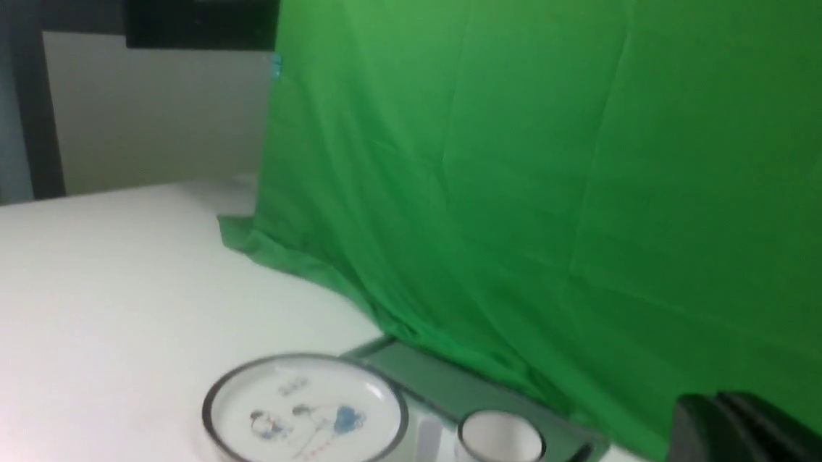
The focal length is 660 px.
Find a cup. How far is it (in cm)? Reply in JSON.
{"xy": [500, 447], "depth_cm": 57.8}
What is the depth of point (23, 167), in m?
1.449
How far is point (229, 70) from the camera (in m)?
1.382
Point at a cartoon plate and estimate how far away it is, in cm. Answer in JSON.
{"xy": [304, 413], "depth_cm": 64.2}
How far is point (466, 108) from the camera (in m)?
0.733
